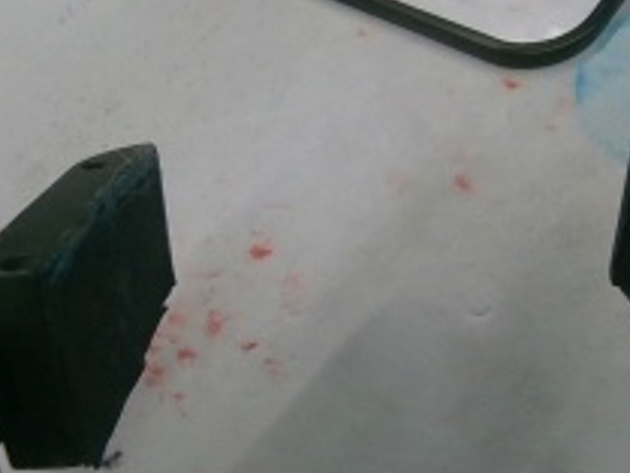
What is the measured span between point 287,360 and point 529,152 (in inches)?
2.63

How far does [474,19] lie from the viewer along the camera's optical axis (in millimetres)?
155

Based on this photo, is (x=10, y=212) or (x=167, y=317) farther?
(x=10, y=212)

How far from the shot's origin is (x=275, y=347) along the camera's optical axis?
0.13m

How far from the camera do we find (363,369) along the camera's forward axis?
12.3cm

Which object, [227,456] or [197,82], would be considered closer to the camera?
[227,456]

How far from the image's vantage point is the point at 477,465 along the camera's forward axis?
11.0cm

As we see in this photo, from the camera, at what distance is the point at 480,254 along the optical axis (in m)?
0.13

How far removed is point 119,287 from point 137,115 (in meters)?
0.09

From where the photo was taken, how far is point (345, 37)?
16.6cm

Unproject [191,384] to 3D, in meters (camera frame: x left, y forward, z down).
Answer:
(0.024, 0.130, 0.029)

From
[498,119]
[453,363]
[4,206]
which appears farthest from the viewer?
[4,206]

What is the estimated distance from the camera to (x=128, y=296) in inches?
3.79

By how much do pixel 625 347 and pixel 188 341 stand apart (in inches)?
3.29

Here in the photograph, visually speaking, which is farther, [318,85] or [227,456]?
[318,85]

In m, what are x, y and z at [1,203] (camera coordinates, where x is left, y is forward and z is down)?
(0.076, 0.165, -0.008)

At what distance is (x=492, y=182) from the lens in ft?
0.45

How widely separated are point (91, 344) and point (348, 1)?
119 millimetres

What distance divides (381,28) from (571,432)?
10.6cm

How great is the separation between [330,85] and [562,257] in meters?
0.07

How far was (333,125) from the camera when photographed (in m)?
0.15

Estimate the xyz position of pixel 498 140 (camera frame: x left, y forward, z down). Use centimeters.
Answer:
(-4.0, 14.1, -2.1)

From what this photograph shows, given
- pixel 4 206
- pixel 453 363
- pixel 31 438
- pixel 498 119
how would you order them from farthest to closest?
pixel 4 206 → pixel 498 119 → pixel 453 363 → pixel 31 438
